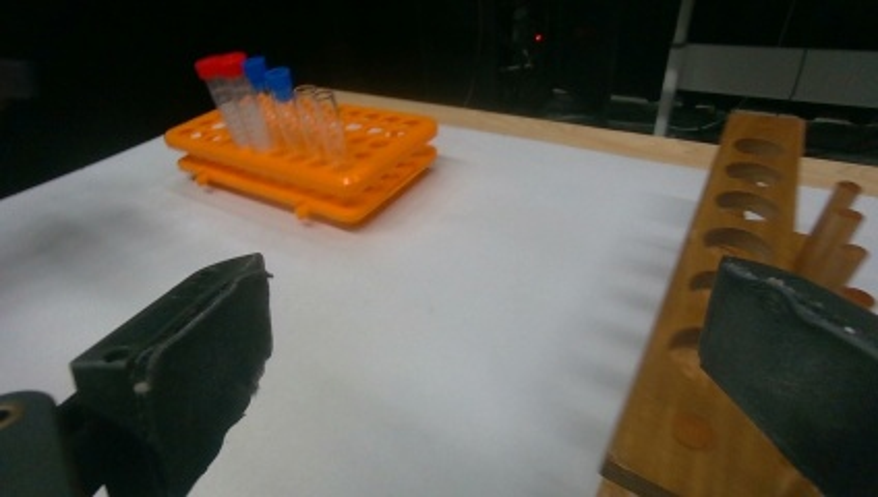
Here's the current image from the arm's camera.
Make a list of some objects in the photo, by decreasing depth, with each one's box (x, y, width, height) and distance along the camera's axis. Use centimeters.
- clear glass test tube: [220, 52, 51, 99], 35.7 cm
- orange test tube rack: [164, 104, 273, 122], 34.9 cm
- clear glass test tube: [195, 56, 53, 91], 32.8 cm
- clear glass test tube: [315, 89, 31, 77], 32.0 cm
- clear glass test tube: [294, 85, 27, 70], 30.9 cm
- clear glass test tube: [265, 66, 41, 87], 30.8 cm
- wooden test tube rack: [598, 112, 276, 385], 11.2 cm

